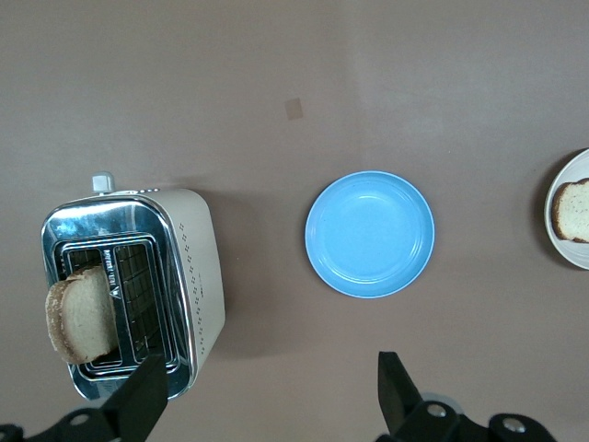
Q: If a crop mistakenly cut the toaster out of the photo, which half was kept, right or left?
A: right
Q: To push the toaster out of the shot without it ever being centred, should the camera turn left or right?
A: right
